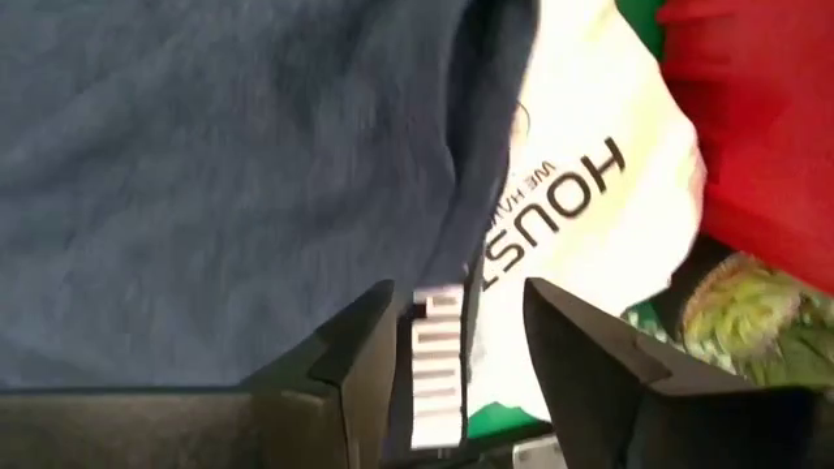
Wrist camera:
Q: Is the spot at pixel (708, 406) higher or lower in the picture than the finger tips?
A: The spot at pixel (708, 406) is lower in the picture.
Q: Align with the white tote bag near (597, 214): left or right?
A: The white tote bag? right.
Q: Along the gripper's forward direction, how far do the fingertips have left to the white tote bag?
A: About 16.9 cm.
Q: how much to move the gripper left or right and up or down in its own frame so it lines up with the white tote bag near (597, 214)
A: You'd move 10.8 cm to the right and 2.8 cm down.
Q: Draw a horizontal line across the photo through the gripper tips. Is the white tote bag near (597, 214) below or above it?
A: In the photo, the white tote bag near (597, 214) is above the gripper tips.
